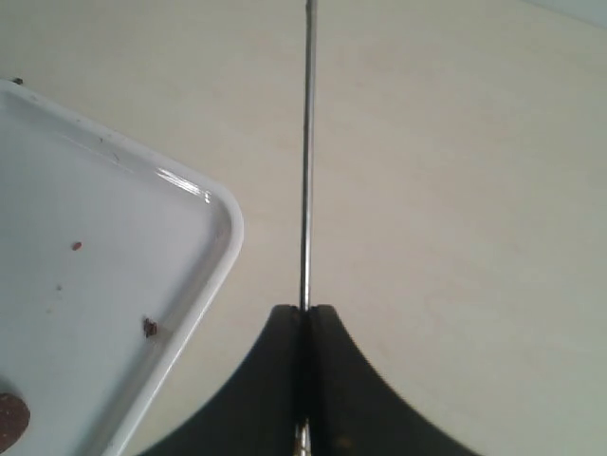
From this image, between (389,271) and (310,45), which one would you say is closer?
(389,271)

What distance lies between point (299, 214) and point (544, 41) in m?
0.19

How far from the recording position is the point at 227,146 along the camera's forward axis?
26.2cm

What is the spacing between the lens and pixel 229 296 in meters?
0.23

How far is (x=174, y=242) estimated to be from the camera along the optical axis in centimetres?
23.6

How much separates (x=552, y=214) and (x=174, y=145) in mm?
205

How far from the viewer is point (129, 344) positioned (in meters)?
0.22

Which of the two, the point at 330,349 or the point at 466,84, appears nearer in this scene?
the point at 330,349

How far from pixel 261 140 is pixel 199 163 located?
37mm

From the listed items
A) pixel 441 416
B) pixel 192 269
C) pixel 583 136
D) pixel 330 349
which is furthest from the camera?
pixel 583 136

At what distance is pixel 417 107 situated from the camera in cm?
27.0

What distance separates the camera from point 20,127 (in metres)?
0.27

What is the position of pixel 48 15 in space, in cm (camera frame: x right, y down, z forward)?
(-16.3, -12.4, 30.4)

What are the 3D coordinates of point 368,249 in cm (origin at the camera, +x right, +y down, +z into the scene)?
(3.4, 2.0, 23.7)

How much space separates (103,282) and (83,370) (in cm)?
4.0

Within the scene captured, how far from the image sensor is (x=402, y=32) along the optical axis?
29.3 centimetres

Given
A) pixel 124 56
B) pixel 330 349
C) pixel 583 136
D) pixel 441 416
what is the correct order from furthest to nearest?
pixel 124 56
pixel 583 136
pixel 441 416
pixel 330 349

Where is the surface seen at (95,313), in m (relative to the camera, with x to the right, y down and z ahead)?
(-0.098, 0.049, 0.224)

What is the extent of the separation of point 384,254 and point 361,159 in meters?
0.06

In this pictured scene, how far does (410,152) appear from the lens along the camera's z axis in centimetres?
25.9

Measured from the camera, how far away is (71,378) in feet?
0.70

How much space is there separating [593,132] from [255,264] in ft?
0.65

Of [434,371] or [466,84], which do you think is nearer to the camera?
[434,371]
